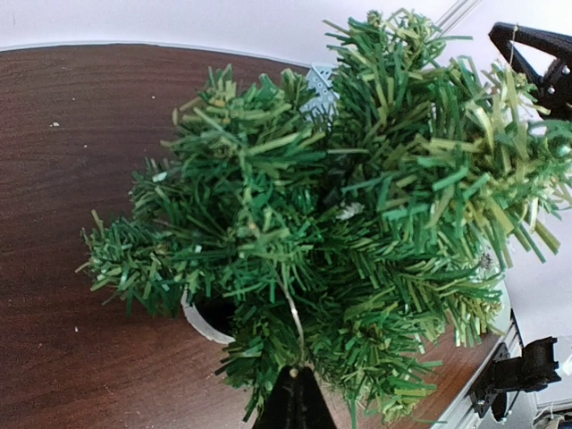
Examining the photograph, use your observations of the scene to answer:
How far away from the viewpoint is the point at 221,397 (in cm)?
24.5

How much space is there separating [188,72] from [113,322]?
14.68 inches

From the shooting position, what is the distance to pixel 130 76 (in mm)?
352

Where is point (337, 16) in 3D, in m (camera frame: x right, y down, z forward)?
(0.091, -0.434, 0.524)

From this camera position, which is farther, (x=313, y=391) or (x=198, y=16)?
(x=198, y=16)

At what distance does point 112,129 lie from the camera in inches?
12.06

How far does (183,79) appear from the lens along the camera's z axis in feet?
1.311

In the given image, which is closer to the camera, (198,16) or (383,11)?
(198,16)

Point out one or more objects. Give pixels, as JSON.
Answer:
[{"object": "thin wire", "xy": [293, 312]}]

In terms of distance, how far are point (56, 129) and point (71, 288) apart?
0.193 meters

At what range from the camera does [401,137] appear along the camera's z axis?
9.4 centimetres

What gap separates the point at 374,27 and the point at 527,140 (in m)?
0.070

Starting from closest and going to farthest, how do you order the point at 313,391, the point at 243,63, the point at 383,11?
1. the point at 313,391
2. the point at 243,63
3. the point at 383,11

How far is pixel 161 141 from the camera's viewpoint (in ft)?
1.098

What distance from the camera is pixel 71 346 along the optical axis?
0.197 meters

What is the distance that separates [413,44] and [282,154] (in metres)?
0.064

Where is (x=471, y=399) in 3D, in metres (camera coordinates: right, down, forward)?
(0.310, 0.306, 0.403)

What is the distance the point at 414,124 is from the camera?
0.297 feet
